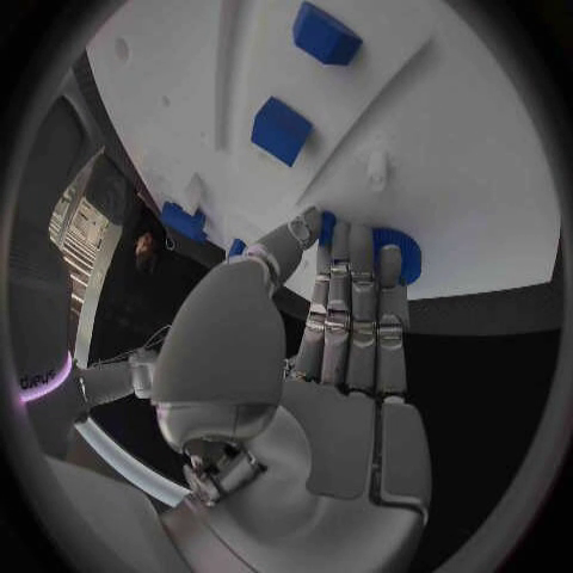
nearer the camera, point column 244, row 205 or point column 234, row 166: point column 234, row 166
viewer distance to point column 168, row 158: 10.9 cm
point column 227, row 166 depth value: 11.3 cm
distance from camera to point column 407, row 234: 9.8 cm
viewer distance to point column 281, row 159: 6.4 cm
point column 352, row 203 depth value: 10.1 cm
